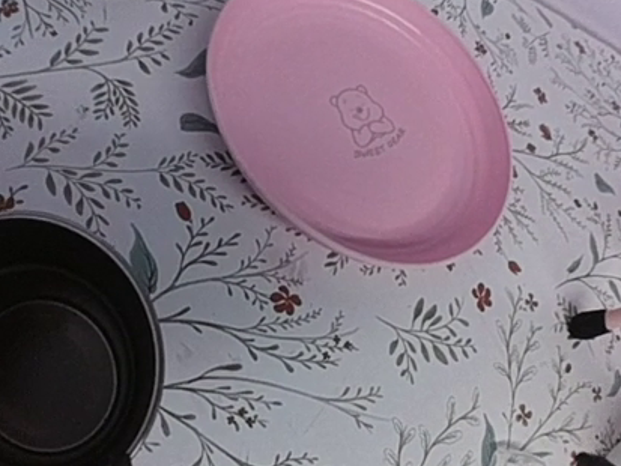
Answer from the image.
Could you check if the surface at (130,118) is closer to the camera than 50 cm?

Yes.

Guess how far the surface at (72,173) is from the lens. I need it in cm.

About 21.8 cm.

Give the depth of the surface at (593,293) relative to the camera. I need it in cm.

About 34.9 cm.

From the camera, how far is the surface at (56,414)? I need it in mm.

About 179 mm.

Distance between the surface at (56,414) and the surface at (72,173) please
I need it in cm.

About 10.6 cm.

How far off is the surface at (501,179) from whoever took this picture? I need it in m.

About 0.304 m.

